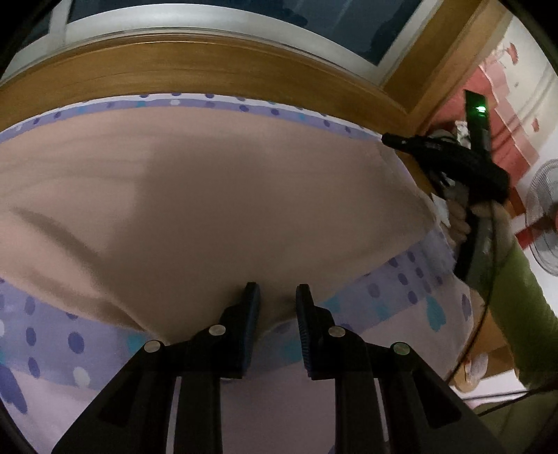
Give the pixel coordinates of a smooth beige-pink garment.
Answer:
[216,195]

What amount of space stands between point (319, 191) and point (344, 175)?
5.3cm

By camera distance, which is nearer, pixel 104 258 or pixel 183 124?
pixel 104 258

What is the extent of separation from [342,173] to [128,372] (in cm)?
24.3

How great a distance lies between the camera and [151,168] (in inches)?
5.59

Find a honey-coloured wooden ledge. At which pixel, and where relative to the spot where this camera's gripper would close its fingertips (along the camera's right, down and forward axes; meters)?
(195, 75), offset (-0.107, -0.241, 0.075)

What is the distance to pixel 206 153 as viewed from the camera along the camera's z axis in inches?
6.67

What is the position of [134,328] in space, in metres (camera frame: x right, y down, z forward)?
(-0.077, 0.050, 0.088)

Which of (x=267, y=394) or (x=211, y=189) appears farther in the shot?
(x=211, y=189)

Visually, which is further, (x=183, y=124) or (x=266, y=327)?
(x=183, y=124)

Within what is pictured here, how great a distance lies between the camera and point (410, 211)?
236mm

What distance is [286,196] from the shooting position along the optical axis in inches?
6.84

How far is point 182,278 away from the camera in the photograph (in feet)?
0.370

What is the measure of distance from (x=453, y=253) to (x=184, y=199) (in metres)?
0.350

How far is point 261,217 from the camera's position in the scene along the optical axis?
0.154 meters

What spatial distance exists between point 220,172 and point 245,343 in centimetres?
13.2

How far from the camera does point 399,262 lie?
0.185 m

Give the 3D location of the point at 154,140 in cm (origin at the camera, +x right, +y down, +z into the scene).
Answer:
(-11.3, -8.6, 15.8)

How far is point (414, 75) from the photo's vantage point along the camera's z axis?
12.37 inches
